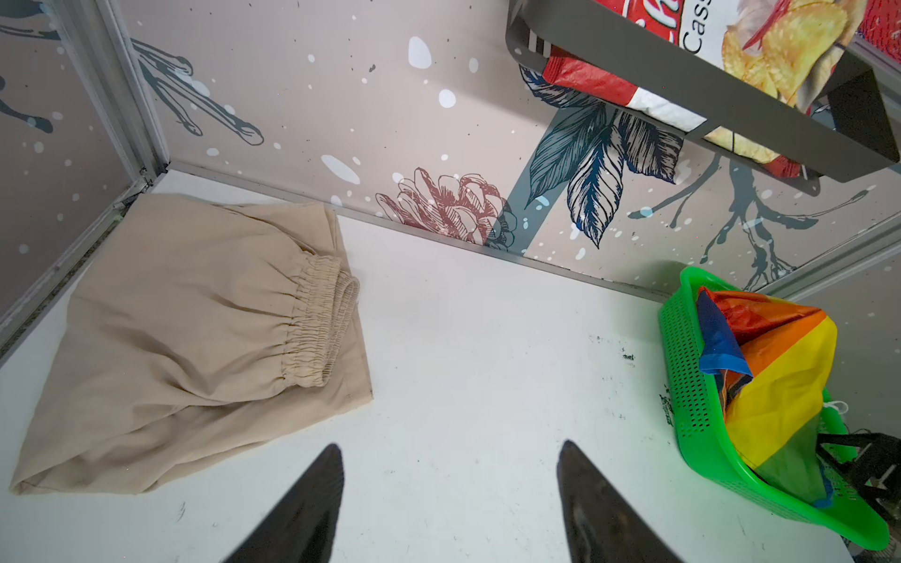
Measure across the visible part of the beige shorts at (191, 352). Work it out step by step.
Actual size ≈ 29.8 cm
Opposite edges: (191, 196), (192, 473)
Size in the image = √((192 - 191)² + (473 - 196)²) = 277 px
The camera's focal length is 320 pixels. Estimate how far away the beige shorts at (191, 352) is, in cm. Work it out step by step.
Depth = focal length × actual size / size in the image = 320 × 29.8 / 277 = 34.4 cm
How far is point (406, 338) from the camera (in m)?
0.438
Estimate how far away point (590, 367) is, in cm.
52.4
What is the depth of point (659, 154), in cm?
49.4
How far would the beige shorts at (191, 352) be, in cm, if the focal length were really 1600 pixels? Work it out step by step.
Depth = focal length × actual size / size in the image = 1600 × 29.8 / 277 = 172.1 cm
